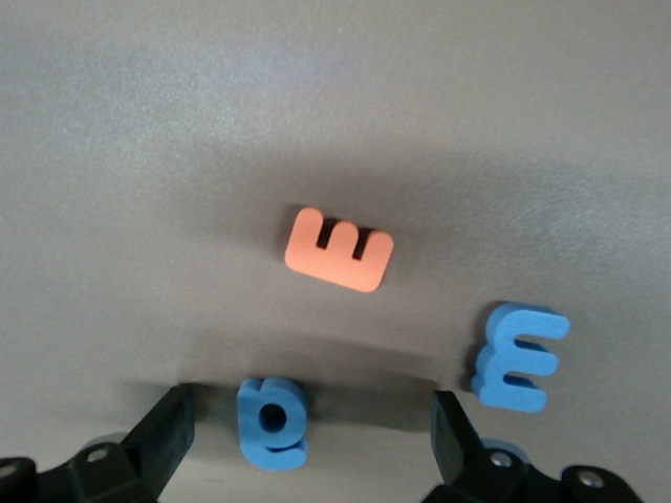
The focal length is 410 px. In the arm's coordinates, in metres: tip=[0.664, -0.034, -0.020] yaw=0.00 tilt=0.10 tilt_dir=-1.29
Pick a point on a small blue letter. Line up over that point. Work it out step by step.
Small blue letter: at (271, 403)
Going straight down, the gripper lands at: (313, 409)
Gap right in the picture ≈ -0.015 m
Gap up in the picture ≈ 0.012 m
Picture right, in the arm's axes = (cos(yaw), sin(yaw)) = (cos(0.00), sin(0.00)) = (1.000, 0.000)
Picture up, in the arm's axes = (-sin(yaw), cos(yaw)) = (0.000, 1.000)
Move = gap right · picture right + gap up · picture up = -0.015 · (1.000, 0.000) + 0.012 · (0.000, 1.000) = (-0.015, 0.012) m
Target = tip + move = (0.664, -0.034) + (-0.015, 0.012) = (0.649, -0.022) m
Distance to move = √((-0.015)² + 0.012²) = 0.019 m
Lined up before the move (within 0.02 m)? 0.019 < 0.02, so yes
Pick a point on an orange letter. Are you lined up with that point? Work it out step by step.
Orange letter: at (333, 264)
Going straight down, the gripper lands at: (313, 409)
Gap right in the picture ≈ 0.009 m
Gap up in the picture ≈ 0.064 m
Picture right, in the arm's axes = (cos(yaw), sin(yaw)) = (cos(0.00), sin(0.00)) = (1.000, 0.000)
Picture up, in the arm's axes = (-sin(yaw), cos(yaw)) = (0.000, 1.000)
Move = gap right · picture right + gap up · picture up = 0.009 · (1.000, 0.000) + 0.064 · (0.000, 1.000) = (0.009, 0.064) m
Target = tip + move = (0.664, -0.034) + (0.009, 0.064) = (0.673, 0.030) m
Distance to move = √(0.009² + 0.064²) = 0.065 m
Lined up (within 0.02 m)? 0.065 ≥ 0.02, so no
